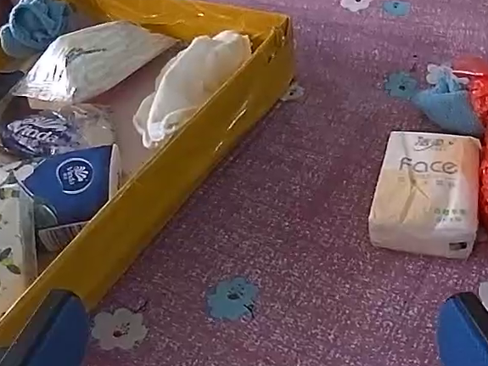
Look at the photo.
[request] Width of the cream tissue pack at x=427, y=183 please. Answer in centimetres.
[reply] About 4.6 cm.
